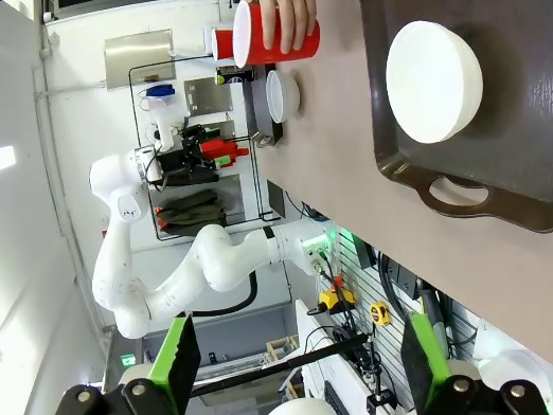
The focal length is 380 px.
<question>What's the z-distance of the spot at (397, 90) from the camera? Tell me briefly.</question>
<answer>The camera sees the spot at (397, 90) at a depth of 0.356 m.</answer>
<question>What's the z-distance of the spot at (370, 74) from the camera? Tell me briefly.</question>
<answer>The camera sees the spot at (370, 74) at a depth of 0.454 m.</answer>
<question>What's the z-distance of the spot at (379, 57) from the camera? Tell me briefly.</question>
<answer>The camera sees the spot at (379, 57) at a depth of 0.444 m.</answer>
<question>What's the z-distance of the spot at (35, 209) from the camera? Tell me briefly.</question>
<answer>The camera sees the spot at (35, 209) at a depth of 3.087 m.</answer>
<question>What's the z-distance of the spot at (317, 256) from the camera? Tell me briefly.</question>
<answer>The camera sees the spot at (317, 256) at a depth of 1.139 m.</answer>
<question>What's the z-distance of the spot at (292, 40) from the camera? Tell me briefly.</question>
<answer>The camera sees the spot at (292, 40) at a depth of 0.508 m.</answer>
